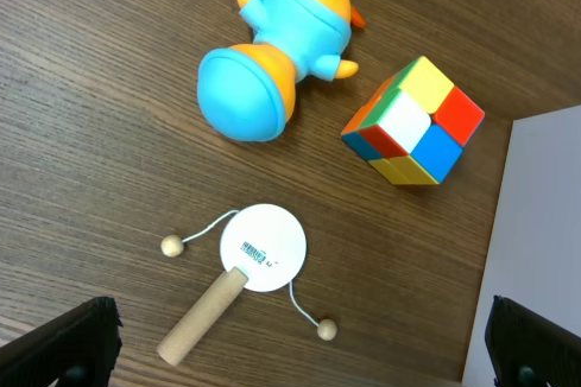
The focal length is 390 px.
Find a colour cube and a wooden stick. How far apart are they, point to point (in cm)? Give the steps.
Colour cube: at (408, 132), depth ≈ 20.2 cm
Wooden stick: at (176, 346), depth ≈ 19.8 cm
Difference across the image ≈ 16.4 cm
Depth difference = 20.2 - 19.8 = 0.4 cm
Total distance = √(difference across the image² + depth difference²) = √(16.4² + 0.4²) = 16.4 cm
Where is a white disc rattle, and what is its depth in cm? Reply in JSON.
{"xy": [263, 242], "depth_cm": 22.1}
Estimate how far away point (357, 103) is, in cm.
25.0
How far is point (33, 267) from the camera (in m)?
0.198
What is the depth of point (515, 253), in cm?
24.5
